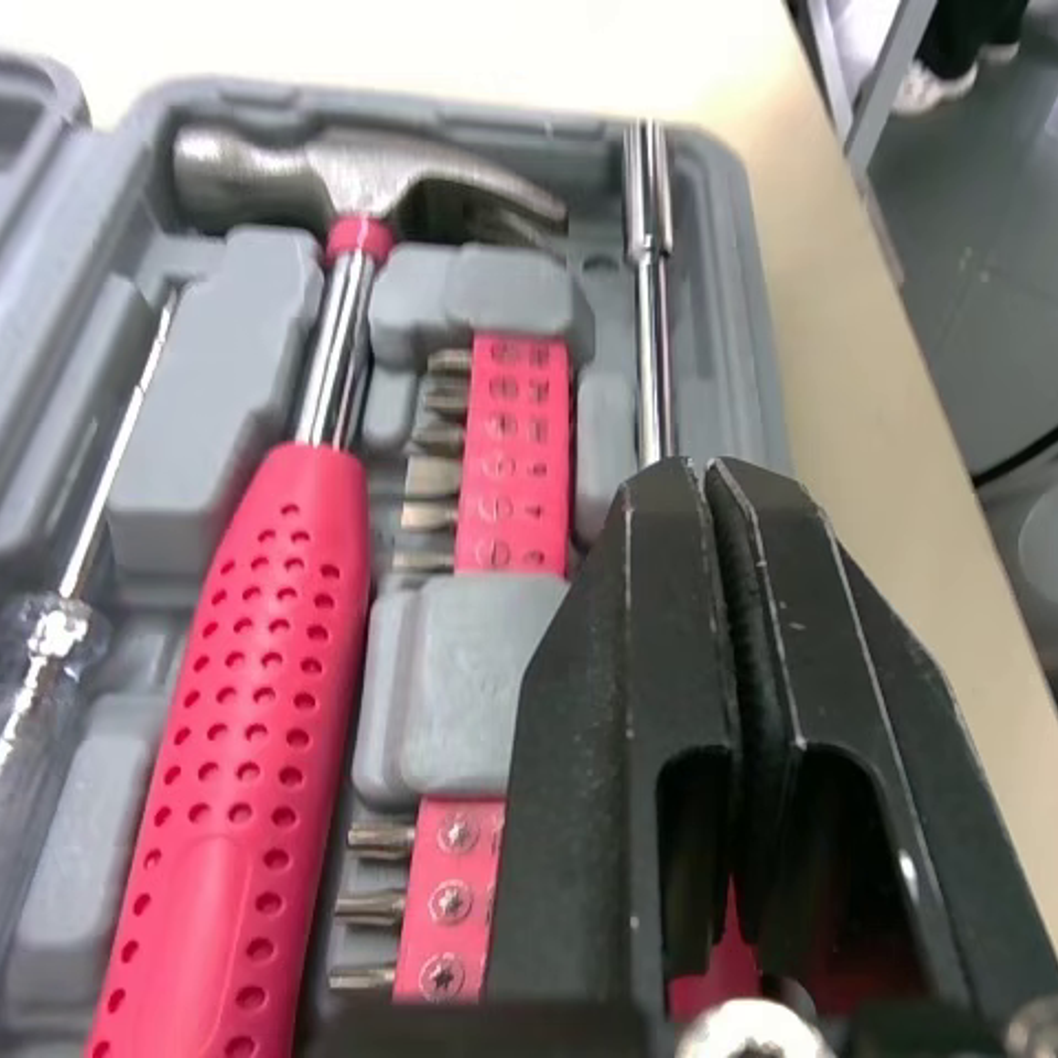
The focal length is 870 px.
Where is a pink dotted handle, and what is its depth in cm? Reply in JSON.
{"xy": [236, 750], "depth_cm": 10.1}
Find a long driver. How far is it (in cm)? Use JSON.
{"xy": [649, 285], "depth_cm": 15.6}
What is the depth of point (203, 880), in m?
0.093
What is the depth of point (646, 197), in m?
0.166
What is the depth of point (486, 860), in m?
0.099
